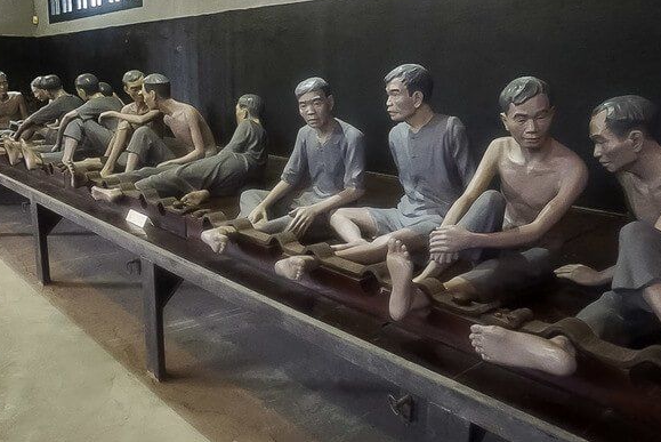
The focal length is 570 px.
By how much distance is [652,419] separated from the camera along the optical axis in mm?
1438

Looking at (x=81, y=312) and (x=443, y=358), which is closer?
(x=443, y=358)

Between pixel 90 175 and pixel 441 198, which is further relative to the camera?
pixel 90 175

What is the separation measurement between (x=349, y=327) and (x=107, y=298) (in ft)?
8.46

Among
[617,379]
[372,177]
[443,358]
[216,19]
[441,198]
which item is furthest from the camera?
[216,19]

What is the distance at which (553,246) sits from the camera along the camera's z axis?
2.29 metres

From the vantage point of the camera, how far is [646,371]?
57.7 inches

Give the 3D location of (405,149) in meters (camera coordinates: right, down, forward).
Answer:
(0.33, -0.32, 2.49)

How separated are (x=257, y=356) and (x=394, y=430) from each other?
944 mm

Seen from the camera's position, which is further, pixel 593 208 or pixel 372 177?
pixel 372 177

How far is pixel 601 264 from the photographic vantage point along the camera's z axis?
98.6 inches

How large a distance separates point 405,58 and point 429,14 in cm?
37

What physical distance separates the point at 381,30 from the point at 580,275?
2739 mm

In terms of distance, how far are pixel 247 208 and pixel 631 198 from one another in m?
1.90

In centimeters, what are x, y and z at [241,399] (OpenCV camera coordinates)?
(-44, 87, 278)

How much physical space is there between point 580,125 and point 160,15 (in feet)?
16.6

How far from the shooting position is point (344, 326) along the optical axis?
2.00 metres

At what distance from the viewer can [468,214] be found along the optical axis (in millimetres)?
2060

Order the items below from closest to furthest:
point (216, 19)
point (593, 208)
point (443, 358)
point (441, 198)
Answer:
point (443, 358)
point (441, 198)
point (593, 208)
point (216, 19)

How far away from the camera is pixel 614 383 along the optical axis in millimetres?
1490

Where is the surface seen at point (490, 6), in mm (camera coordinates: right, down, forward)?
(1027, -1382, 3659)

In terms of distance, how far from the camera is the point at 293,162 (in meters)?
3.03

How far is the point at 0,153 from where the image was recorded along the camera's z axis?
5077 mm
